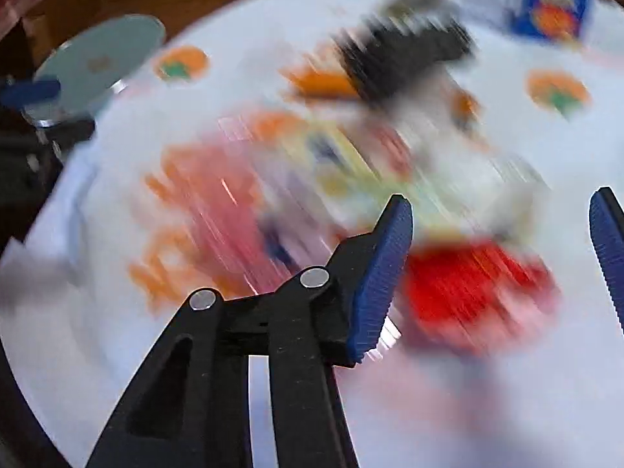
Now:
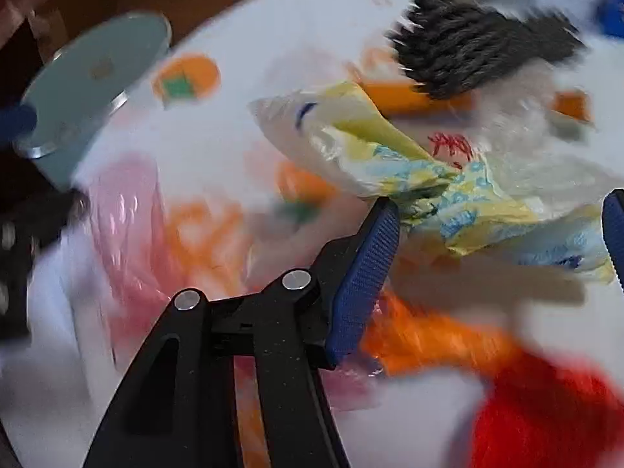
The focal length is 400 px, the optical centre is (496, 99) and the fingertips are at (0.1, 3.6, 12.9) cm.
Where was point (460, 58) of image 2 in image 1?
[385, 62]
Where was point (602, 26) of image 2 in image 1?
[513, 27]
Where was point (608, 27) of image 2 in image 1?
[517, 28]
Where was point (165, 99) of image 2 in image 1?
[165, 78]
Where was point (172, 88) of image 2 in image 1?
[170, 70]
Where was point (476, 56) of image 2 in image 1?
[397, 60]
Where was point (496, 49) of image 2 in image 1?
[410, 53]
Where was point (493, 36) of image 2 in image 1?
[409, 43]
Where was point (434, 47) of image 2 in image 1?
[367, 55]
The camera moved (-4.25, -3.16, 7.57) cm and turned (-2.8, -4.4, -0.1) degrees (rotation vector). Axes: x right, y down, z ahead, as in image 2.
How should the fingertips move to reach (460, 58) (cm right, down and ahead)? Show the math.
In image 1: (385, 62)
Lens distortion: too large to triangulate
Estimated depth ≈ 16.4 cm
Right of the camera = (x - centre x) × depth / focal length = (460 - 496) × 16.4 / 400 = -1.5 cm
Down from the camera = (y - centre y) × depth / focal length = (58 - 99) × 16.4 / 400 = -1.7 cm
From the fingertips = (right, down, depth) - fingertips = (-1.5, -1.7, 16.4) - (0.1, 3.6, 12.9) = (-1.6, -5.3, 3.5) cm
Between the fingers? no
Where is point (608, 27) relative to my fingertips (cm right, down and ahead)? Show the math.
In image 1: (517, 28)
Lens distortion: too large to triangulate
Estimated depth ≈ 33.5 cm
Right of the camera ≈ 9.8 cm
Down from the camera ≈ -6.3 cm
From the fingertips = (right, down, depth) - fingertips = (9.8, -6.3, 33.5) - (0.1, 3.6, 12.9) = (9.7, -9.9, 20.6) cm
Between the fingers? no
